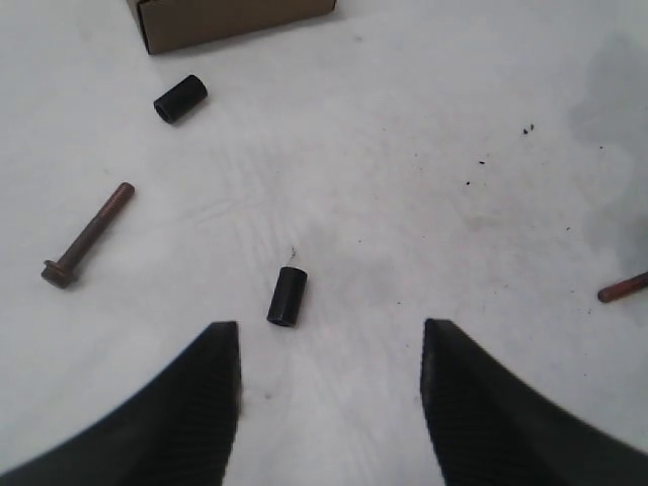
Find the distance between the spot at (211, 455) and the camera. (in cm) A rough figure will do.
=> The depth is 9cm.
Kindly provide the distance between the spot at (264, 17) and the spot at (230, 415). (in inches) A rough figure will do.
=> ~13in
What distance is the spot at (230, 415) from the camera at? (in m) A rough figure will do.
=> It's roughly 0.11m from the lens.
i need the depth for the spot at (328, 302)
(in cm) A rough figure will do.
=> The spot at (328, 302) sits about 31cm away.
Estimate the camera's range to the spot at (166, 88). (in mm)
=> The camera is 349mm from the spot at (166, 88).
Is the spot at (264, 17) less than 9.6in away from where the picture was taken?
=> no
